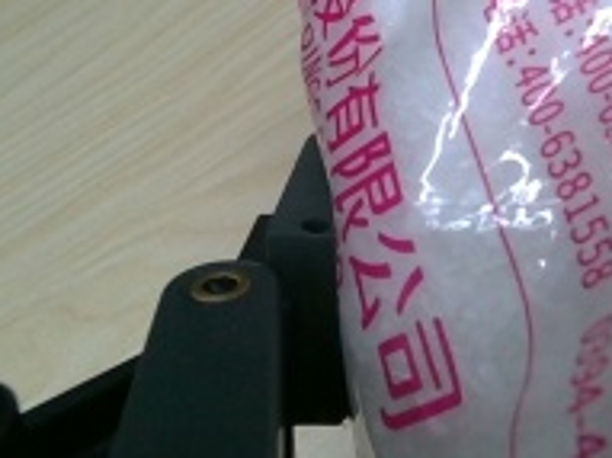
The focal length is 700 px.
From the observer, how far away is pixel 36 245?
0.783 ft

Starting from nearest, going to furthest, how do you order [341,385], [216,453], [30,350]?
[216,453], [341,385], [30,350]

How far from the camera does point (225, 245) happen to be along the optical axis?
205 millimetres

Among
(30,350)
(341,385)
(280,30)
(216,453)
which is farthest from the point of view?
(280,30)

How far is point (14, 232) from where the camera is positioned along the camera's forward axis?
0.807 feet

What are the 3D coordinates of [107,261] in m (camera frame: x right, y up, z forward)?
(-0.057, -0.009, 0.222)

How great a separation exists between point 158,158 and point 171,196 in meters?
0.019

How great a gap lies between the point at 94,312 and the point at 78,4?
0.507ft

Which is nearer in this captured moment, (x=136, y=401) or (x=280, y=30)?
(x=136, y=401)

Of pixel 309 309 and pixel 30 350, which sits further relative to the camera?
pixel 30 350

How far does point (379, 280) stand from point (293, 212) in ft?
0.081

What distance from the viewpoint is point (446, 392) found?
6.6 cm

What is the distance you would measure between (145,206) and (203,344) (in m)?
0.160

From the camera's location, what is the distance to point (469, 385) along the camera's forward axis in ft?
0.211

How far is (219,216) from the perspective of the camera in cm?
21.2

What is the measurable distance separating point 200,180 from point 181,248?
0.076 ft

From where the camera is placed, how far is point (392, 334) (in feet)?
0.233

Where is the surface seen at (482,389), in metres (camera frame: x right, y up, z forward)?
(0.016, -0.015, 0.063)

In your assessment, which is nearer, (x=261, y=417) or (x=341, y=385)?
(x=261, y=417)

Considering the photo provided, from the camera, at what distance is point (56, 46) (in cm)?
29.6

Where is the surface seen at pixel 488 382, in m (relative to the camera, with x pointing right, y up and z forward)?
(0.017, -0.014, 0.063)

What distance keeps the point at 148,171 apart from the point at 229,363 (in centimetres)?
17.3

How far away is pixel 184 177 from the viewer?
226 mm
